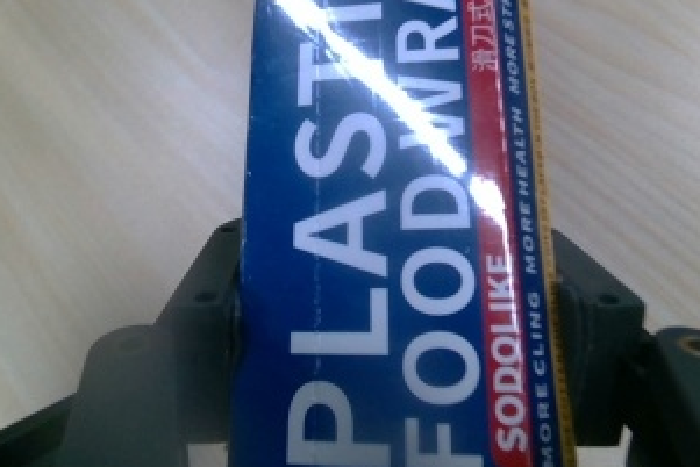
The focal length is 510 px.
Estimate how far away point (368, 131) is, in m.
0.070
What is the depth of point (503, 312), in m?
0.061
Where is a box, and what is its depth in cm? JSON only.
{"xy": [391, 177], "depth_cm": 6.8}
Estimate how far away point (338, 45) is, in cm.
7.5
